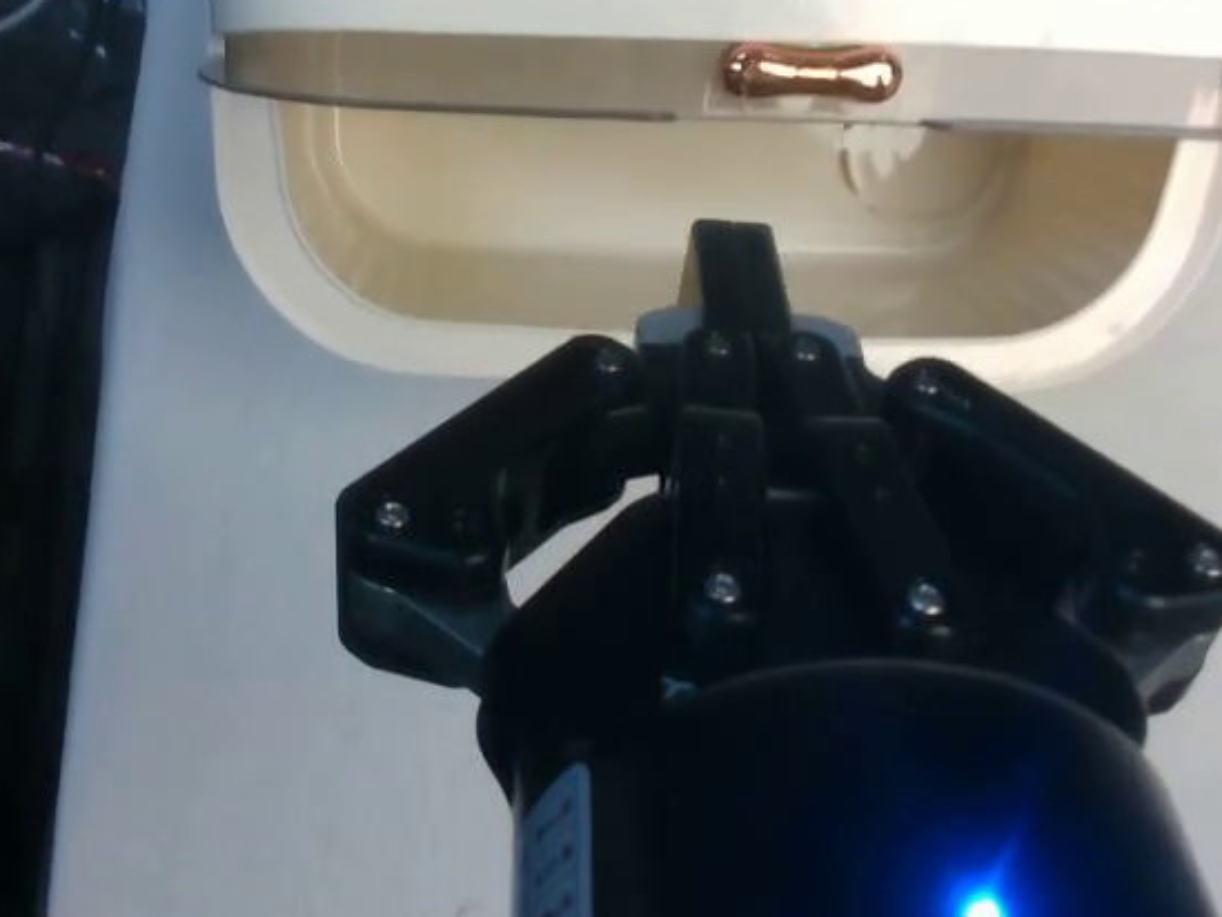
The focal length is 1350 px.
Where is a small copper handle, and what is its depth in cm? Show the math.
Location: (858, 72)
Opposite edges: (722, 70), (902, 74)
Apparent size = √((902 − 722)² + (74 − 70)²) = 180 px
Actual size ≈ 4.3 cm
Depth = focal length × actual size / apparent size = 1350 × 4.3 / 180 = 32.2 cm
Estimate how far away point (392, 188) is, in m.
0.605
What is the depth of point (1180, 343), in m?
0.628
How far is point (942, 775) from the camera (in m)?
0.113
